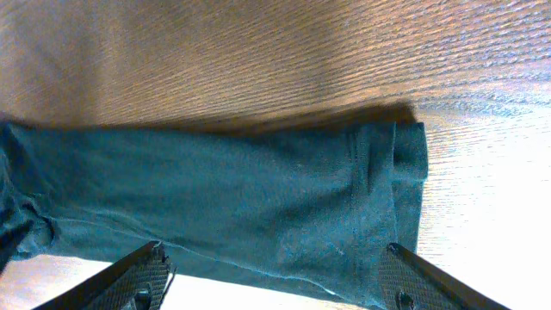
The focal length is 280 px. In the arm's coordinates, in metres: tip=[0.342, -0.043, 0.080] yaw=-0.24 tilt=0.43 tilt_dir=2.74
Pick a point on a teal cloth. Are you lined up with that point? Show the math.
Teal cloth: at (276, 210)
Spot straight below the gripper: (330, 169)
Gap right in the image ≈ -0.035 m
Gap up in the image ≈ -0.038 m
Image right, in the arm's axes = (cos(yaw), sin(yaw)) = (cos(-0.24), sin(-0.24)) = (0.971, -0.238)
Image up, in the arm's axes = (-sin(yaw), cos(yaw)) = (0.238, 0.971)
Move = gap right × image right + gap up × image up = -0.035 × (0.971, -0.238) + (-0.038) × (0.238, 0.971) = (-0.043, -0.029) m
New position = tip + move = (0.342, -0.043) + (-0.043, -0.029) = (0.299, -0.072) m
Length of the move = √((-0.043)² + (-0.029)²) = 0.052 m
Lined up (within 0.02 m)? 0.052 ≥ 0.02, so no
